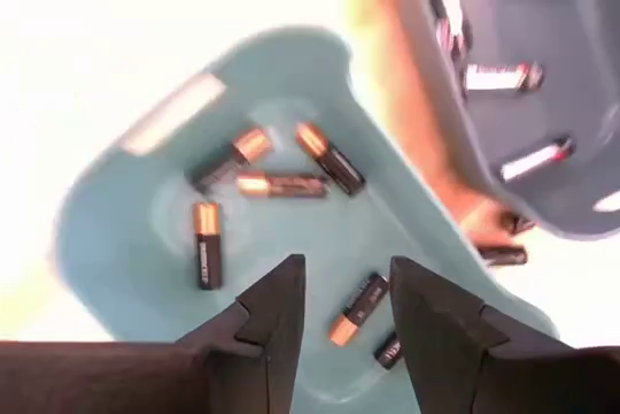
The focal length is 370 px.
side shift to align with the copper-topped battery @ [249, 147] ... 4.6 cm to the left.
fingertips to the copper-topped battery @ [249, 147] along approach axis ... 10.4 cm.
